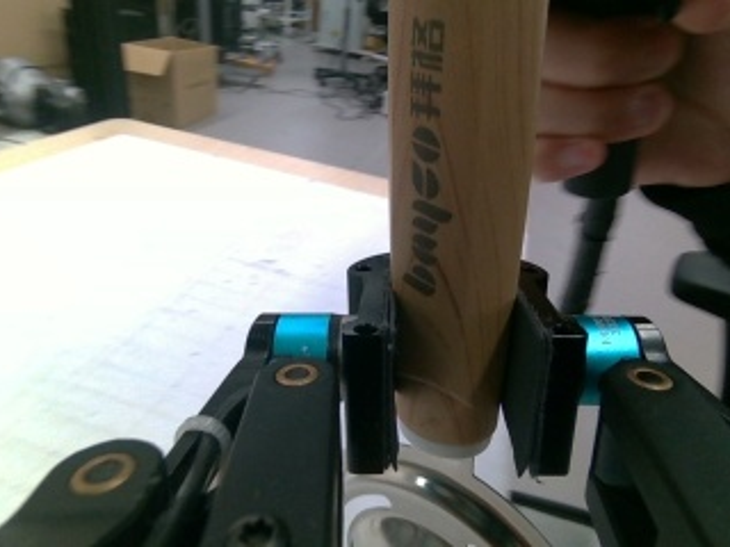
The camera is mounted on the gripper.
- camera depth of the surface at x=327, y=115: 3.21 m
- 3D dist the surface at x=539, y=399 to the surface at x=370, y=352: 0.03 m
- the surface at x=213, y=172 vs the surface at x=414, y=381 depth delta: 0.47 m
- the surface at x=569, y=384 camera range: 0.07 m
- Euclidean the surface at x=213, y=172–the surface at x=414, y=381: 0.52 m
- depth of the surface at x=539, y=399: 0.08 m
